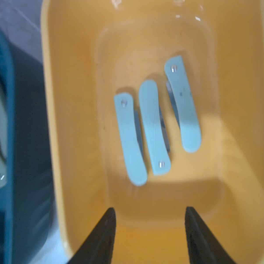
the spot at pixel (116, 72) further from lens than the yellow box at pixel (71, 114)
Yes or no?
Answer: yes
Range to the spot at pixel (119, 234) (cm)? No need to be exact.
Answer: around 16 cm
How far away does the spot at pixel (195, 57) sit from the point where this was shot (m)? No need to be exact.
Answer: around 0.16 m
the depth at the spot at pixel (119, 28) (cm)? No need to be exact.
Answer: around 17 cm
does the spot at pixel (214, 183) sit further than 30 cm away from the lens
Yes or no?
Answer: no
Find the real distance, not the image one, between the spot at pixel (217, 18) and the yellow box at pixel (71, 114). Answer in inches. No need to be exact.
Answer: around 7 in
